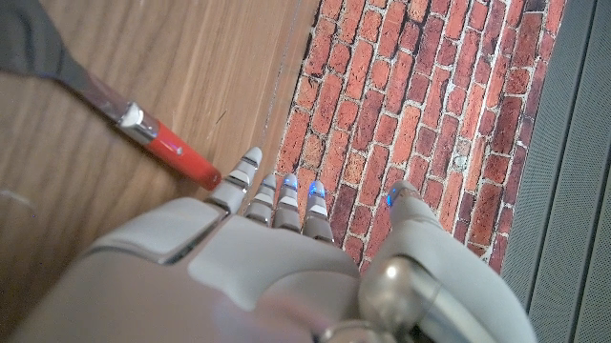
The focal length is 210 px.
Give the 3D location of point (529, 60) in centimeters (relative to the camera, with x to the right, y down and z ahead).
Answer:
(74.2, -37.0, 71.5)

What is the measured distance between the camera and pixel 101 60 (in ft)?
0.264

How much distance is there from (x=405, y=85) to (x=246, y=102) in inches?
23.87

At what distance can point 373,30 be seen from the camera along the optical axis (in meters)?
0.673

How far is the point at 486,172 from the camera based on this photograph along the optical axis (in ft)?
2.348

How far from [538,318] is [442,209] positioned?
1.078 meters

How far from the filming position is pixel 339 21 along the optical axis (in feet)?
2.180

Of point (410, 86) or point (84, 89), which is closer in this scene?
point (84, 89)

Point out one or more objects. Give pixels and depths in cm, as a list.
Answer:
- fork (143, 129): 9.7 cm

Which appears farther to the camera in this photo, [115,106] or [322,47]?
[322,47]

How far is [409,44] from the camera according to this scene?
0.683 m

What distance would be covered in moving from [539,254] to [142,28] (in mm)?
1762

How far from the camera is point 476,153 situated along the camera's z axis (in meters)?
0.715

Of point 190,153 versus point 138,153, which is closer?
point 138,153

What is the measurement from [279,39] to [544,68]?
3.051 ft

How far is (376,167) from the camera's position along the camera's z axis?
667 mm

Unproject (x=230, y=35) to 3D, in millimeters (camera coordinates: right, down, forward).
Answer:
(-64, -107, 172)

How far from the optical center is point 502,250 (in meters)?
0.682
